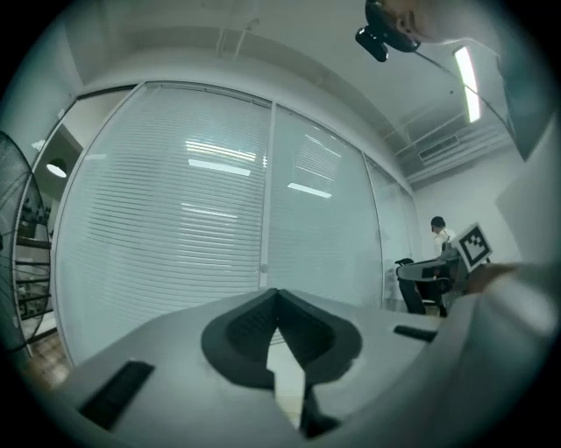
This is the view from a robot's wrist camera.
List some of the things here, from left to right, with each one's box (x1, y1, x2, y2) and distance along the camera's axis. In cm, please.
- white ceiling light: [186, 141, 255, 162], 53.1 cm
- white ceiling light: [188, 159, 251, 176], 52.5 cm
- white window blind: [267, 108, 382, 306], 75.2 cm
- white window blind: [366, 158, 411, 299], 125.8 cm

